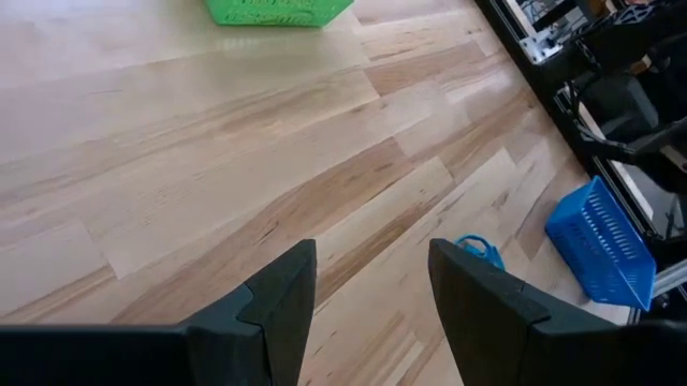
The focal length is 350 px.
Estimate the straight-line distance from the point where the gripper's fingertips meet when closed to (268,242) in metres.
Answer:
0.17

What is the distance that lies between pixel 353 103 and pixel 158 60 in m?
0.18

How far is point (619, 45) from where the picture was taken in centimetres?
50.5

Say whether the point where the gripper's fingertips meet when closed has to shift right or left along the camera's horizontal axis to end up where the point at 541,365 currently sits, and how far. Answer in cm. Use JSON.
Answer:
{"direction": "right", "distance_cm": 2.2}

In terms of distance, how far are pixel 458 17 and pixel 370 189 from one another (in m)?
0.41

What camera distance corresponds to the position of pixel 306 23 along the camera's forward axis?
356mm

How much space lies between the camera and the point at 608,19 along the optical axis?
1.715ft

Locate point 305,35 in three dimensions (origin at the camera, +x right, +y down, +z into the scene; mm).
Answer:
(-42, -167, 361)

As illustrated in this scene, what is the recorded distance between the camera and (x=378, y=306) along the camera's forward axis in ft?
0.96

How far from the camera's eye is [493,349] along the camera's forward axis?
0.231 feet

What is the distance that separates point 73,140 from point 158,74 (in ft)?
0.26

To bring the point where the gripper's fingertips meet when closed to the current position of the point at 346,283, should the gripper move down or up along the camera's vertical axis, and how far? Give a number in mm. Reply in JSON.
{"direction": "down", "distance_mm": 53}

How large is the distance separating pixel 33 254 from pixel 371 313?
0.23 m

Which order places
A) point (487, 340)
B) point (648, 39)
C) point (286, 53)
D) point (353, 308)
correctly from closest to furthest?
point (487, 340), point (353, 308), point (286, 53), point (648, 39)

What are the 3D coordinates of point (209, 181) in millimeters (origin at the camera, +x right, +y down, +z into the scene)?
(-99, -10, 254)

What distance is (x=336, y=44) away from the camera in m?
0.38

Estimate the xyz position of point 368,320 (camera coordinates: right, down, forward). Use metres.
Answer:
(0.019, 0.101, 0.283)

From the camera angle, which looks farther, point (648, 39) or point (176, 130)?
point (648, 39)

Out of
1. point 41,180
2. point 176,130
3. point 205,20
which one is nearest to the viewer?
point 41,180

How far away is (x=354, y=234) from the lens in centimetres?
30.6

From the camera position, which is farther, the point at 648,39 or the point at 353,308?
the point at 648,39

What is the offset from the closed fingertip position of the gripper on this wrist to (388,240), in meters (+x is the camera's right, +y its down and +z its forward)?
(0.029, 0.023, 0.214)

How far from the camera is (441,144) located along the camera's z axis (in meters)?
0.42

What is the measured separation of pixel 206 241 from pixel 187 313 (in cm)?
4.8

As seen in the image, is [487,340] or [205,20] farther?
[205,20]

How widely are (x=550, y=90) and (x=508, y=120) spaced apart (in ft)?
0.52

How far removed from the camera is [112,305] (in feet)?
0.65
